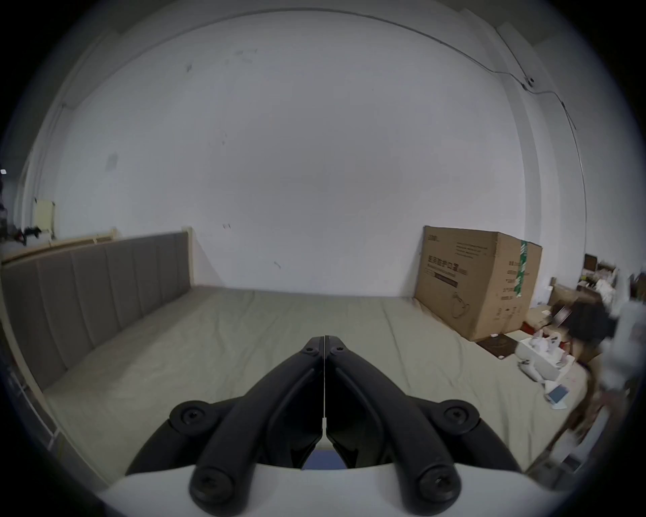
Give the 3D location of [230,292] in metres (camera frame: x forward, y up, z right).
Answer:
(1.042, -0.196, -0.550)

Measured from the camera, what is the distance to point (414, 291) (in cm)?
124.5

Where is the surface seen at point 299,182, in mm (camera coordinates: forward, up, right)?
(1065, 454, -138)

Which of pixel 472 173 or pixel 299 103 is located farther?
pixel 472 173

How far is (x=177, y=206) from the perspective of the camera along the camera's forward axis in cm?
101.2

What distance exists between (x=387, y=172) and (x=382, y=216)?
0.291 m

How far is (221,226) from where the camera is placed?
107.0 cm

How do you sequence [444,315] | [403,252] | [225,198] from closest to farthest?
1. [444,315]
2. [225,198]
3. [403,252]

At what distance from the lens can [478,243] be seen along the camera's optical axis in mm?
691

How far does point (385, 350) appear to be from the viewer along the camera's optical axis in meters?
0.625

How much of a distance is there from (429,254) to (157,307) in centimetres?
157.5

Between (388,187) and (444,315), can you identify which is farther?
(388,187)

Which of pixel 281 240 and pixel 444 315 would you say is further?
pixel 281 240

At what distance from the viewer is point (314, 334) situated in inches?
28.10

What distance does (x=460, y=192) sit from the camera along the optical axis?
1.135 meters

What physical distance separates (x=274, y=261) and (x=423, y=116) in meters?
1.479

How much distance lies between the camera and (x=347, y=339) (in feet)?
2.269

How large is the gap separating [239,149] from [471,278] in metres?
1.469

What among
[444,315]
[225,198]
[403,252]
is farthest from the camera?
[403,252]

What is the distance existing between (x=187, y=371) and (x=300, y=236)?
2.940 feet

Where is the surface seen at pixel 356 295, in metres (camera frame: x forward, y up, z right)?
(1.223, -0.237, 0.218)

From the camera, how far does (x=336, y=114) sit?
997 mm

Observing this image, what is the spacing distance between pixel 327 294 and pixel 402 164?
38.43 inches
